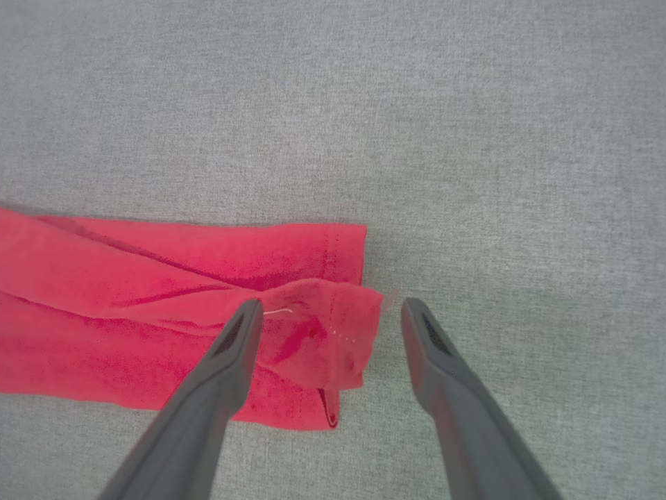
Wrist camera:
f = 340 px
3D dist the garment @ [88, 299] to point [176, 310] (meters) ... 0.052
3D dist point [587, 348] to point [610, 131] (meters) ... 0.101
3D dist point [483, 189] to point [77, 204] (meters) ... 0.234
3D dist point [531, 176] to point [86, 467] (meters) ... 0.289
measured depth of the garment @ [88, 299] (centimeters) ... 17.4
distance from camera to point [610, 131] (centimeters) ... 16.0
